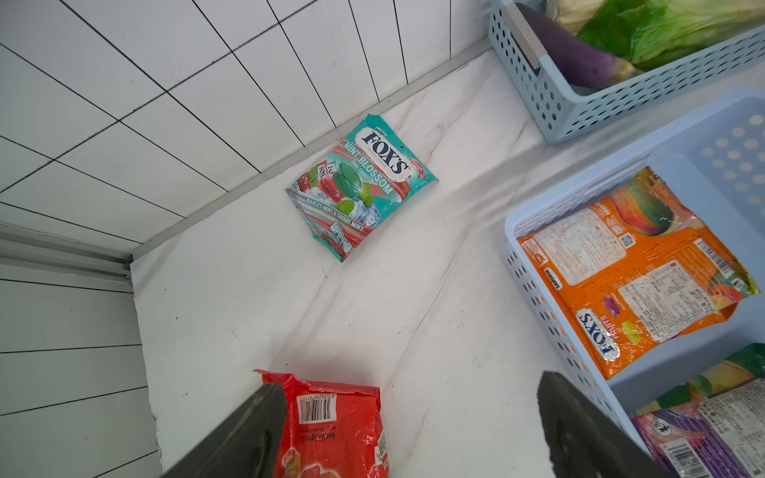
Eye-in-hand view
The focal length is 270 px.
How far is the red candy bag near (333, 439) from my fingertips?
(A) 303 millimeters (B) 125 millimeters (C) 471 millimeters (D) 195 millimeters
(D) 195 millimeters
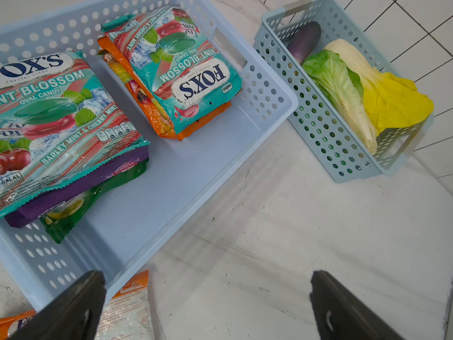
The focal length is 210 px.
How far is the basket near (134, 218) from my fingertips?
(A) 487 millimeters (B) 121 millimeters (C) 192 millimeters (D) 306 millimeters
(C) 192 millimeters
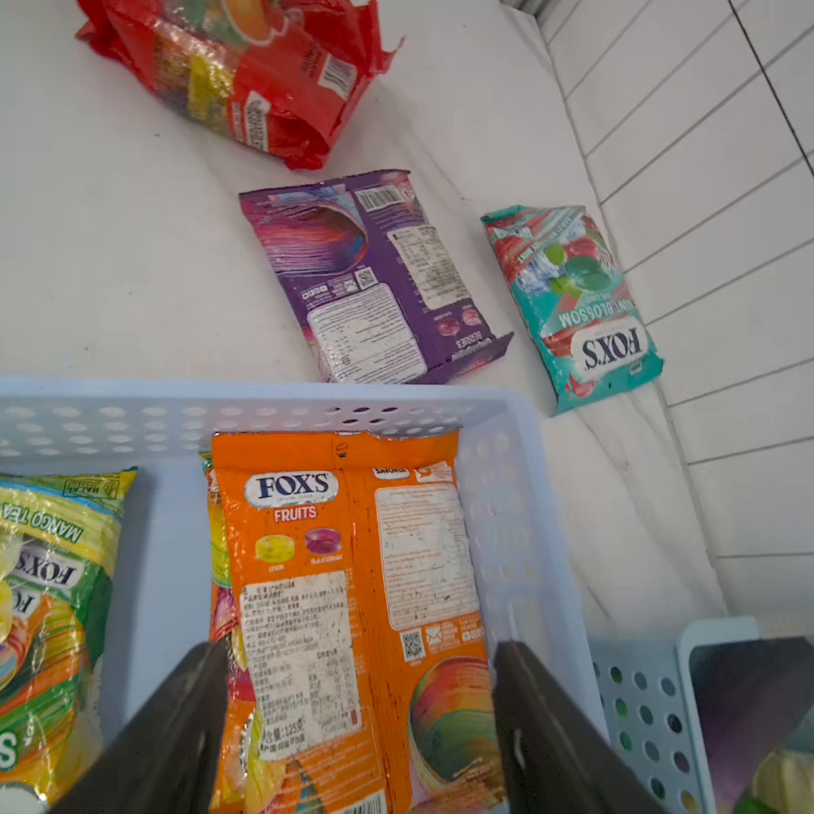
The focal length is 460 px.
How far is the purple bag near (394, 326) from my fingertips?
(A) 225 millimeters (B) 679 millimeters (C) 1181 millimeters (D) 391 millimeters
(A) 225 millimeters
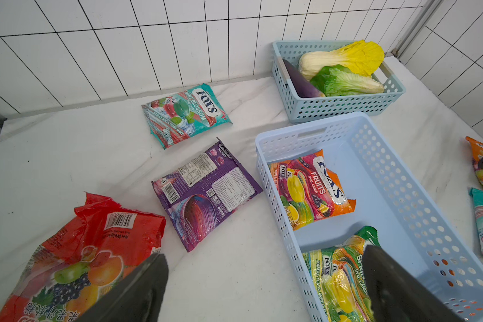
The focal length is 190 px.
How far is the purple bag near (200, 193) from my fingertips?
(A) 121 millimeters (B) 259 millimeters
(B) 259 millimeters
